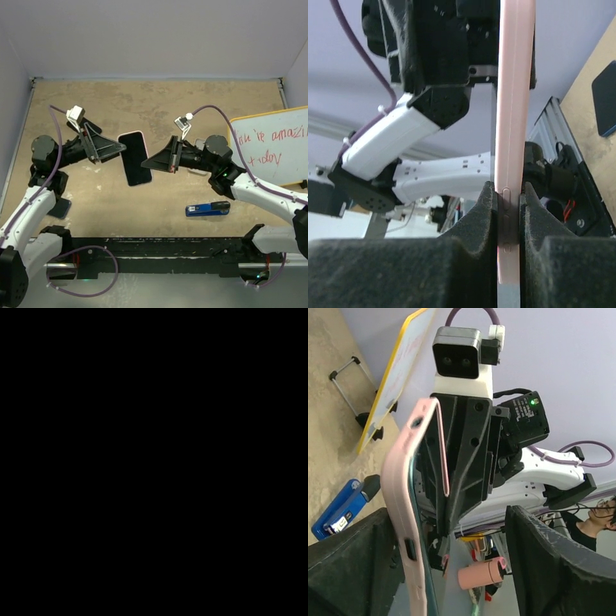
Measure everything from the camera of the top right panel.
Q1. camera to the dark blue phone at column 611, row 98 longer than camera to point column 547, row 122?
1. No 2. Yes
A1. 1. No

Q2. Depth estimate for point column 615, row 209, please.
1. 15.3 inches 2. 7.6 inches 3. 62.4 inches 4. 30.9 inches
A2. 1. 15.3 inches

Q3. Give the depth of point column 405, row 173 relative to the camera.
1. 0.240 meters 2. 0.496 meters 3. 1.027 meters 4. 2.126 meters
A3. 2. 0.496 meters

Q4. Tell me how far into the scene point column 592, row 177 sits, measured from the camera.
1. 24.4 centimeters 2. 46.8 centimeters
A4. 2. 46.8 centimeters

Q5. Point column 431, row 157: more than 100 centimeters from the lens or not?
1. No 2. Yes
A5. 1. No

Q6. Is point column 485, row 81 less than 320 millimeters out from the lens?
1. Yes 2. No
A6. 1. Yes

